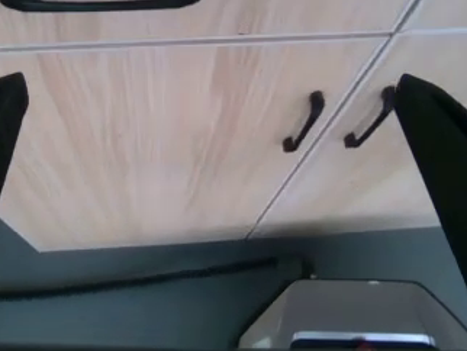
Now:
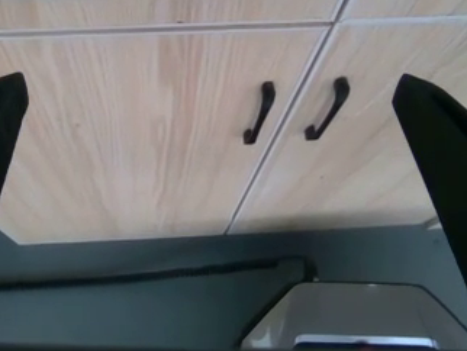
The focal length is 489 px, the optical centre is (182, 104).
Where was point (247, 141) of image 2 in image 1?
[287, 149]
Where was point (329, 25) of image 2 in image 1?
[388, 35]
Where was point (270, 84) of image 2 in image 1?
[319, 94]
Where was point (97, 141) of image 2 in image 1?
[137, 150]
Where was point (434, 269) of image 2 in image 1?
[453, 271]
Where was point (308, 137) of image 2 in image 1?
[347, 144]
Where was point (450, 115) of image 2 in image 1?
on the gripper
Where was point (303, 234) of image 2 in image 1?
[322, 237]
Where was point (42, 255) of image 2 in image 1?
[62, 262]
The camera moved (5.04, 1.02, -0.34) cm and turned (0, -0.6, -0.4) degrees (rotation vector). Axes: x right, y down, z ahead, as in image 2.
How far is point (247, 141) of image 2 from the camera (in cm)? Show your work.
Match in image 1: (287, 149)
Lens distortion: small
Without the rotation = (287, 149) rotated by (0, 0.6, 0.4) degrees = (292, 150)
Shift in x = 292 − 247 = 45 px
Pixels from centre = 292 − 182 = 110 px
Depth = (focal length × move right − pixels from centre × move ahead) / shift = (489 × 5.04 − 110 × (-0.34)) / 45 = (2464.56 − (-37.4)) / 45 = 2501.96 / 45 = 55.6 cm
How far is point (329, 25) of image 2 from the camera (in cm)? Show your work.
Match in image 1: (388, 35)
Lens distortion: small
Without the rotation = (388, 35) rotated by (0, 0.6, 0.4) degrees = (395, 36)
Shift in x = 395 − 329 = 66 px
Pixels from centre = 395 − 182 = 213 px
Depth = (focal length × move right − pixels from centre × move ahead) / shift = (489 × 5.04 − 213 × (-0.34)) / 66 = (2464.56 − (-72.42)) / 66 = 2536.98 / 66 = 38.4 cm
